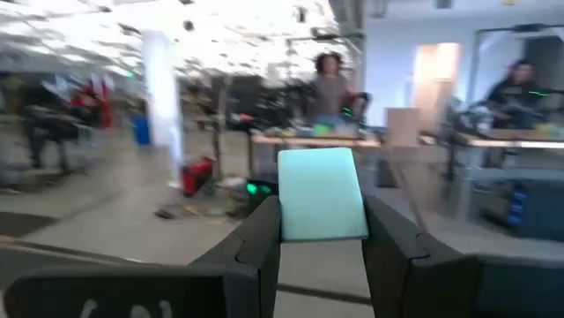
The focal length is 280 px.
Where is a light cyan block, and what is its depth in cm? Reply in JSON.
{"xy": [323, 216], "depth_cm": 9.4}
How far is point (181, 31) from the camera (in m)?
4.868
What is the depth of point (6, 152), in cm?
416.6
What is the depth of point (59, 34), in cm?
453.9
